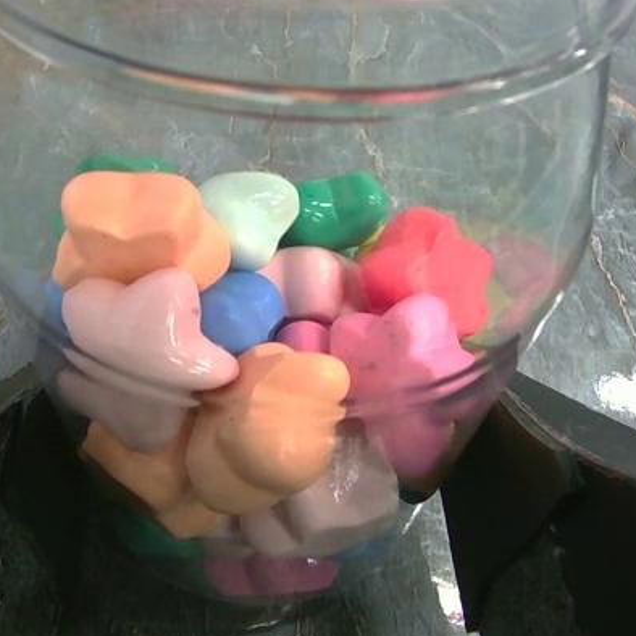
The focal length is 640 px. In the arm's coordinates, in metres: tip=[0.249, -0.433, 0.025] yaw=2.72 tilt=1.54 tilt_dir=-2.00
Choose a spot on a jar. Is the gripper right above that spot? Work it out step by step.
Jar: at (280, 141)
Spot straight below the gripper: (261, 369)
Gap right in the picture ≈ 0.004 m
Gap up in the picture ≈ 0.083 m
Picture right, in the arm's axes = (cos(yaw), sin(yaw)) = (cos(2.72), sin(2.72)) = (-0.912, 0.409)
Picture up, in the arm's axes = (-sin(yaw), cos(yaw)) = (-0.409, -0.912)
Move = gap right · picture right + gap up · picture up = 0.004 · (-0.912, 0.409) + 0.083 · (-0.409, -0.912) = (-0.038, -0.074) m
Goal = tip + move = (0.249, -0.433) + (-0.038, -0.074) = (0.211, -0.507) m
Length of the move = √((-0.038)² + (-0.074)²) = 0.083 m
Lined up (within 0.02 m)? 0.083 ≥ 0.02, so no
